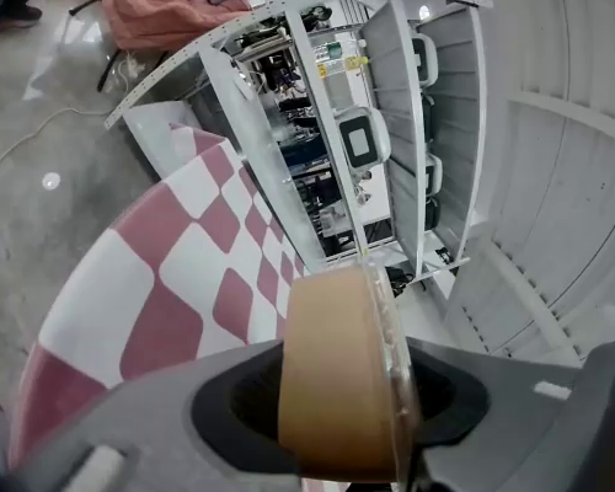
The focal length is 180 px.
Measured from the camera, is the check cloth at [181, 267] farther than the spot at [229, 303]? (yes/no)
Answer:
no
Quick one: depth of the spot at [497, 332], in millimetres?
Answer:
2240 mm
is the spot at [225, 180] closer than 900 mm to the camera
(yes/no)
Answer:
yes
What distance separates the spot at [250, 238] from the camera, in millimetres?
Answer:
376 mm
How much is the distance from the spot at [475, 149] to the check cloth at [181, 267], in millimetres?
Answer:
1541 mm
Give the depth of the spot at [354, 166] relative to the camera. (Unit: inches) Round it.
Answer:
38 in
